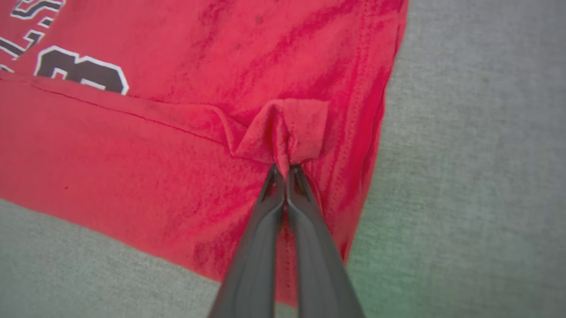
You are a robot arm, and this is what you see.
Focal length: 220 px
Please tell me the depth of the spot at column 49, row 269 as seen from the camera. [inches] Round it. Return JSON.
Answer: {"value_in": 5}
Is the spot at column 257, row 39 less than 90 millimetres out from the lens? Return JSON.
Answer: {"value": false}
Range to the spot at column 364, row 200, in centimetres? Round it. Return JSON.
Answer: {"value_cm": 10}
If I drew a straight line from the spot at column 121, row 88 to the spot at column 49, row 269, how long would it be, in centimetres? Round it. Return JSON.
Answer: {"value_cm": 12}
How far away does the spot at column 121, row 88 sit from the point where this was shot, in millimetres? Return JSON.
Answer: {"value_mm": 123}
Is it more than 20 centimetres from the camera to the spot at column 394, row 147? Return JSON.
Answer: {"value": false}
